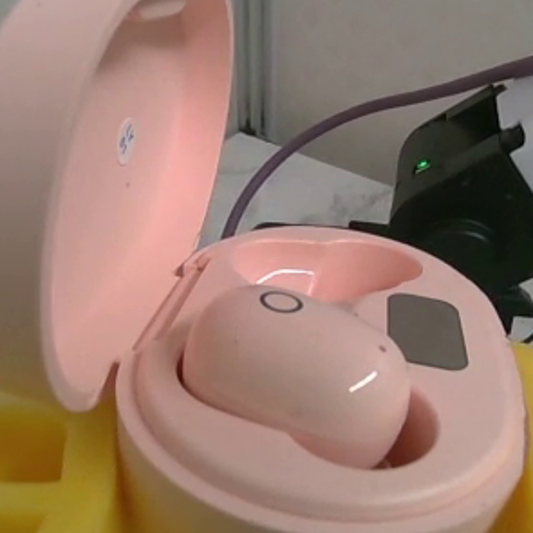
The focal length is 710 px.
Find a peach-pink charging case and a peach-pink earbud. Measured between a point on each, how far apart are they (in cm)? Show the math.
Peach-pink charging case: pixel (78, 279), depth: about 7.1 cm
Peach-pink earbud: pixel (282, 360), depth: about 6.0 cm
Difference in the image plane: about 2.2 cm
Depth difference = 7.1 - 6.0 = 1.1 cm
Total distance = sqrt(difference in the image plane^2 + depth difference^2) = sqrt(2.2^2 + 1.1^2) = 2.5 cm
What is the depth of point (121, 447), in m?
0.061
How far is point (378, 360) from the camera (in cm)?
6.2
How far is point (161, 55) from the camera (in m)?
0.085
